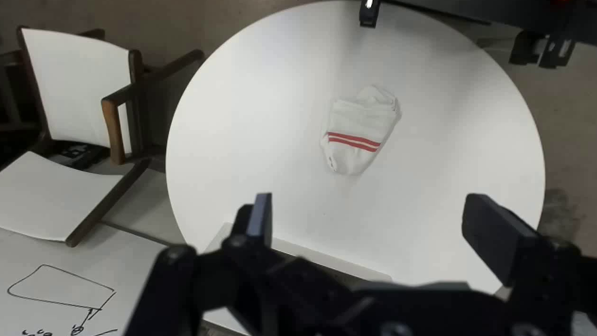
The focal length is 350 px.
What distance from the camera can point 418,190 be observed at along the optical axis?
2.787 feet

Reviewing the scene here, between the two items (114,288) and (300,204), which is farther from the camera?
(114,288)

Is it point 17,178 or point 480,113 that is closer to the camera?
point 480,113

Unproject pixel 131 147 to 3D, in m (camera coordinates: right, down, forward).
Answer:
(-0.644, -0.078, 1.350)

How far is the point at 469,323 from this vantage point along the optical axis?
0.085 meters

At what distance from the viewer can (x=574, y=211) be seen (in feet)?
5.187

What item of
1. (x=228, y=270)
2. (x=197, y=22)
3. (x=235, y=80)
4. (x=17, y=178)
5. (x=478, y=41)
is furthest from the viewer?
(x=197, y=22)

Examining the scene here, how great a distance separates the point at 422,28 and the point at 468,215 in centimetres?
67.0

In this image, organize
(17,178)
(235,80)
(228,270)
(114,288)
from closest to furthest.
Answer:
1. (228,270)
2. (235,80)
3. (114,288)
4. (17,178)

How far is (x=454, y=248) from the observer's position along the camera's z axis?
87.3 centimetres

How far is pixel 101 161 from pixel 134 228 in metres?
0.465

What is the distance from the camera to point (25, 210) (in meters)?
1.215

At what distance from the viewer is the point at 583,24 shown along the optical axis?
1.238ft

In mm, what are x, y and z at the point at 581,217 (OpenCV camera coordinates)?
(1291, 227, 1585)

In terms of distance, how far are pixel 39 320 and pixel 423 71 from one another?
3.886ft

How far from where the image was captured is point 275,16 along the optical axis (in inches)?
31.41

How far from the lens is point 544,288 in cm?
8.9

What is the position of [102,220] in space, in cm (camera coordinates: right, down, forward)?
(-75.6, 20.4, 134.8)

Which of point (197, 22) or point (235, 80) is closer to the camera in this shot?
point (235, 80)

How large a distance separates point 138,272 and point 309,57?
2.950ft

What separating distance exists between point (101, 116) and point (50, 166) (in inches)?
11.23

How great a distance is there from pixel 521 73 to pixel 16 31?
2002 millimetres

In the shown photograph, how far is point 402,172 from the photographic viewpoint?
0.843 m
